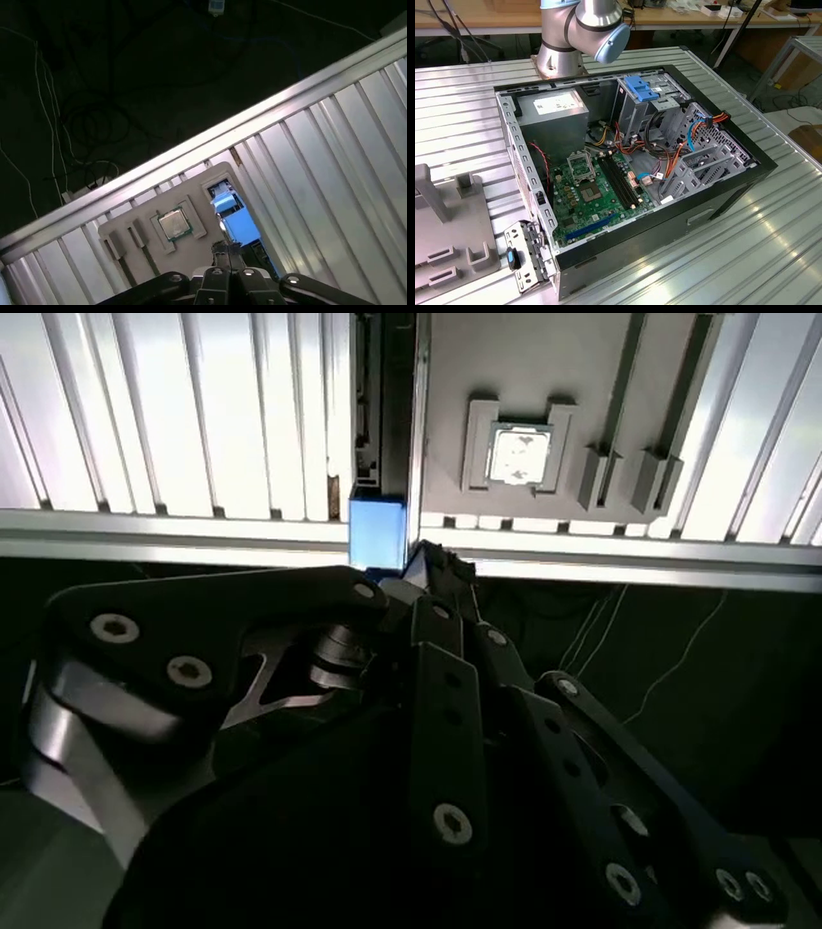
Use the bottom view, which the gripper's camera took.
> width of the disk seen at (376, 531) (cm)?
2.0 cm.
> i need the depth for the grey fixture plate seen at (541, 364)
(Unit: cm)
29.0 cm.
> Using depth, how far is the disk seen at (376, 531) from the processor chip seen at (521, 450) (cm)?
15.9 cm.
